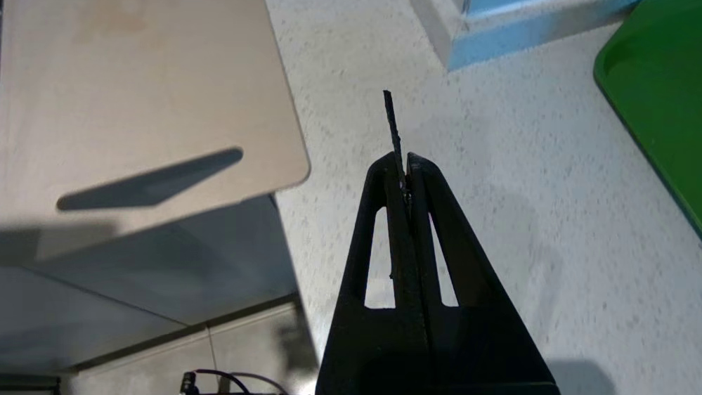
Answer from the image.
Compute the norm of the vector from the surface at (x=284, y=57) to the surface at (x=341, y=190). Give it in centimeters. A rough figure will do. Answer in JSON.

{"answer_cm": 15}

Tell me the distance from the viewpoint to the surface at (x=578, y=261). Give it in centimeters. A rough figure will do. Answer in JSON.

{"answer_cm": 32}

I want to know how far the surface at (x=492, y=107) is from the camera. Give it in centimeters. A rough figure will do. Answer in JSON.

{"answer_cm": 38}

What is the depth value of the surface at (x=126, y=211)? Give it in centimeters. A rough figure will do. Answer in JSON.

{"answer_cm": 36}

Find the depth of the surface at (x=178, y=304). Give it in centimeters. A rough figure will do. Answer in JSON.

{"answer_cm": 86}

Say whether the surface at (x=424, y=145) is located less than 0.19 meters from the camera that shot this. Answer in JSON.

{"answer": false}

